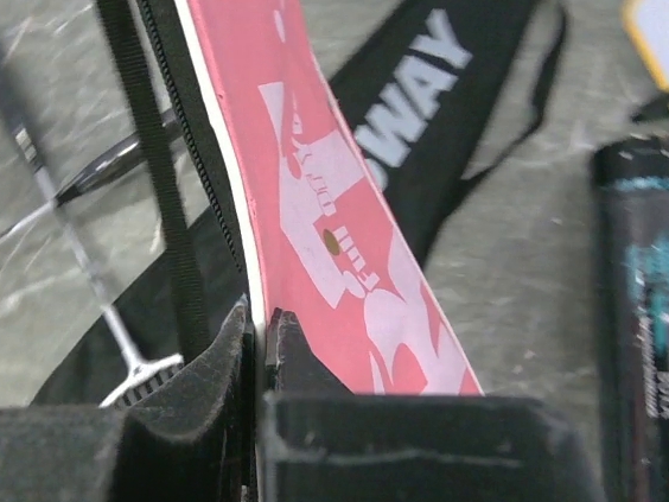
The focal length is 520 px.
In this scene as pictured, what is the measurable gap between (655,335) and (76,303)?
1.446ft

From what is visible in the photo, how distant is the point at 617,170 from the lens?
1.299 feet

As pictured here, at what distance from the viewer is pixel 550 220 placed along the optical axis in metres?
0.446

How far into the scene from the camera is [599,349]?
0.413m

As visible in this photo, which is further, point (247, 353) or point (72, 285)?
point (72, 285)

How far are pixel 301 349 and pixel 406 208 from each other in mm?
352

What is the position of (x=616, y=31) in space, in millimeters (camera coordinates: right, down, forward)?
(261, -205, 502)

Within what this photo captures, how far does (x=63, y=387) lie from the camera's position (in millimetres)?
392

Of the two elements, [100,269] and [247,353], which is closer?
[247,353]

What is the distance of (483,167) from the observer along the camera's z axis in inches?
18.05

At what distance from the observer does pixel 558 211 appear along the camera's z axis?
1.473 feet

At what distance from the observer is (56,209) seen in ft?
1.494

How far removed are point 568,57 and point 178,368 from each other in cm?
44.6

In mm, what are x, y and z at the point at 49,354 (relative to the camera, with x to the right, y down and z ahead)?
(-243, 88, 416)

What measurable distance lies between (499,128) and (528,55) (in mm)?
84

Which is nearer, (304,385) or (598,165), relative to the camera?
(304,385)

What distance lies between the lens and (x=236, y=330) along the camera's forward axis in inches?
4.67

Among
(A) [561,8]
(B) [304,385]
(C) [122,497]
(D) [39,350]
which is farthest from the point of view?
(A) [561,8]

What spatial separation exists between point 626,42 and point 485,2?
0.135m

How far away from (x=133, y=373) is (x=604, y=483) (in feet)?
1.177

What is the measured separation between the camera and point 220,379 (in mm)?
88

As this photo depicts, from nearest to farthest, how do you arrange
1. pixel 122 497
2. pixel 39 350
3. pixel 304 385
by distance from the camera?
pixel 122 497
pixel 304 385
pixel 39 350

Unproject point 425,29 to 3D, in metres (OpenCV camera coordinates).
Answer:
(0.084, -0.209, 0.496)
